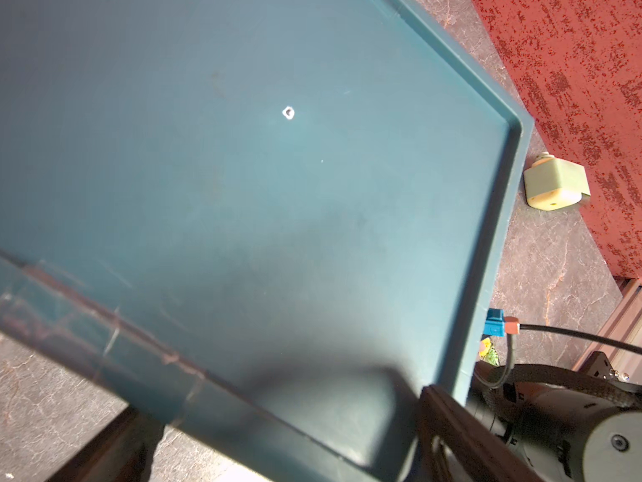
- Which is closest to the camera between the spot at (85, 254) and the spot at (417, 80)?
1: the spot at (85, 254) 2: the spot at (417, 80)
- 1
- Of the spot at (89, 247) and the spot at (301, 426), which has the smaller depth?
1: the spot at (301, 426) 2: the spot at (89, 247)
- 2
- The spot at (118, 159) is how far from the camera?
1: 73 millimeters 2: 249 millimeters 3: 165 millimeters 4: 109 millimeters
- 1
- Camera-to-spot at (576, 267) range?
1: 931 millimeters 2: 569 millimeters 3: 1522 millimeters
- 2
- Give the depth of the spot at (66, 77) relative to the camera.
1: 183 millimeters 2: 294 millimeters 3: 71 millimeters 4: 114 millimeters
- 3
- Report the point-to-point distance between the spot at (66, 77) and the spot at (301, 426).
1: 490 millimeters 2: 116 millimeters 3: 239 millimeters 4: 57 millimeters
- 2
